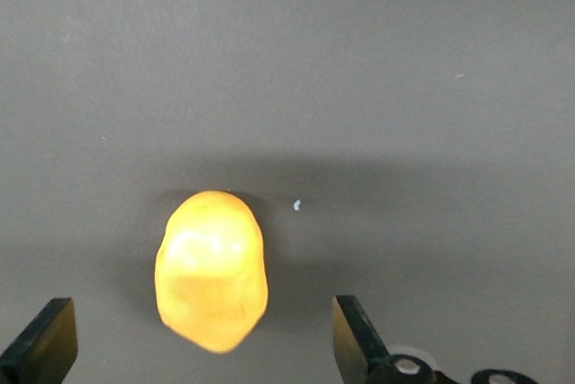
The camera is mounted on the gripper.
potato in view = Yes
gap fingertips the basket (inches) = Not visible
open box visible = No
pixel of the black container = No black container in this image
